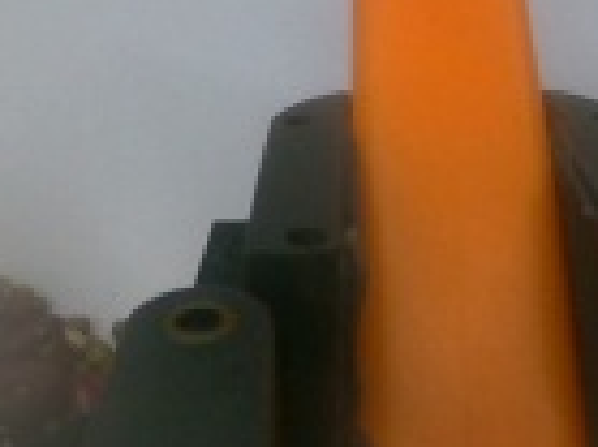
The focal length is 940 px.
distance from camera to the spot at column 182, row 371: 2.7 in
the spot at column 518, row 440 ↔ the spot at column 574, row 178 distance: 1.0 in
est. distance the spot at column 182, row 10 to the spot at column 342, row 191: 6.9 in
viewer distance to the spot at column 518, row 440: 3.1 in
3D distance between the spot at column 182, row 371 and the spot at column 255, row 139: 6.1 in
